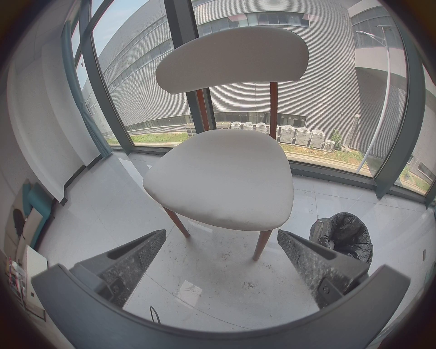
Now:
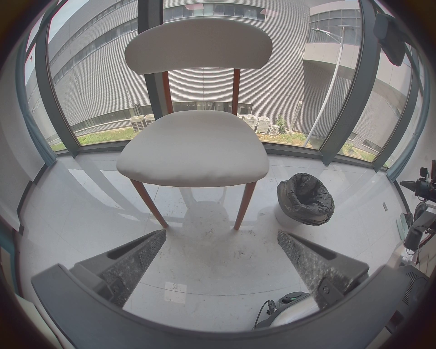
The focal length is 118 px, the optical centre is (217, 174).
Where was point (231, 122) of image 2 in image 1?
[265, 147]
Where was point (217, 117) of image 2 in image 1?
[251, 139]
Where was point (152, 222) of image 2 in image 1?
[177, 229]
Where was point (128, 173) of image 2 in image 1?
[148, 191]
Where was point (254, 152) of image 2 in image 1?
[273, 193]
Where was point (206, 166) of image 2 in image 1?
[211, 203]
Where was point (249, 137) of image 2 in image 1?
[277, 169]
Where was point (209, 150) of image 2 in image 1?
[221, 182]
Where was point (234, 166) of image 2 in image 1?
[241, 210]
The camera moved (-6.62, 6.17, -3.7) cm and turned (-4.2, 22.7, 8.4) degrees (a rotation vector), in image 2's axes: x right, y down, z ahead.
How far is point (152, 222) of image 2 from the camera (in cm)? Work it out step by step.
Match in image 1: (177, 229)
Lens distortion: too large to triangulate
Depth: about 55.4 cm
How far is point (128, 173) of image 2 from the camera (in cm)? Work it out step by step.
Match in image 1: (148, 191)
Lens distortion: too large to triangulate
Depth: about 23.0 cm
